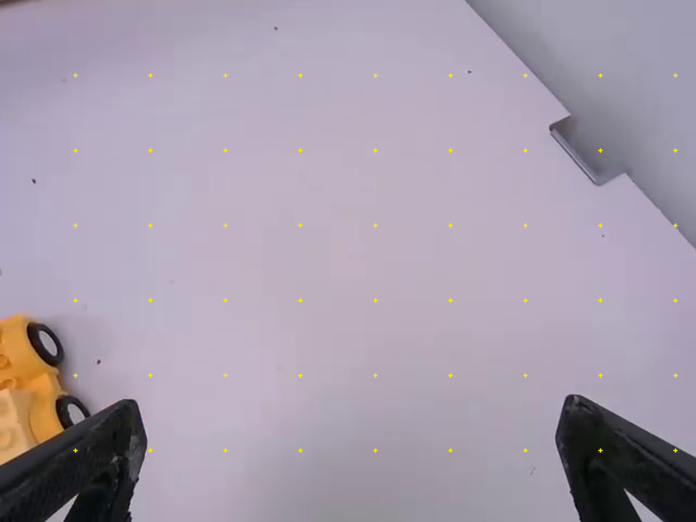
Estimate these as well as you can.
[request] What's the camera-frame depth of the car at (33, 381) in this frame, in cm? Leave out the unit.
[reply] 23
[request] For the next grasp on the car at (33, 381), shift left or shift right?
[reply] left
